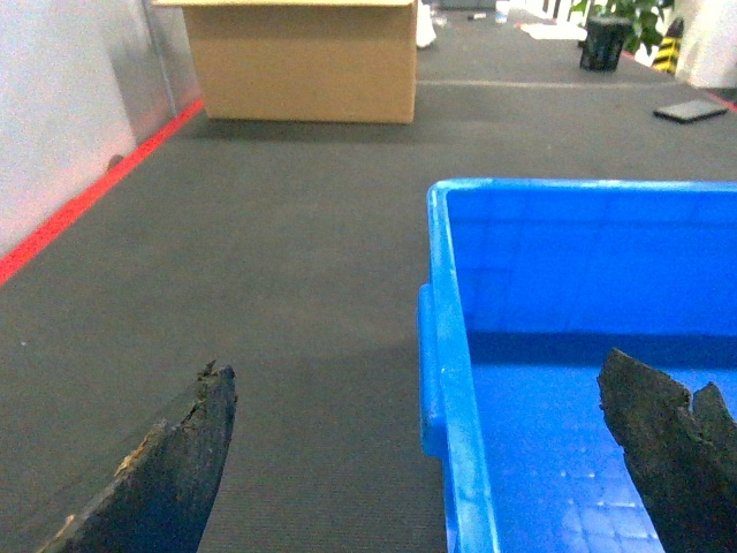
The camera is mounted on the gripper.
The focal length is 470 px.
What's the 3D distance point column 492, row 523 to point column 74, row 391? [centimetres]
41.6 centimetres
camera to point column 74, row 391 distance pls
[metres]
0.426 metres
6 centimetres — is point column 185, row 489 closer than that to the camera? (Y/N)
N
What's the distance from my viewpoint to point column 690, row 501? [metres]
0.078 metres
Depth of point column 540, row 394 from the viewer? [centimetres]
40.4 centimetres
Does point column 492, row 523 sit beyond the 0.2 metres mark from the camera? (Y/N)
N
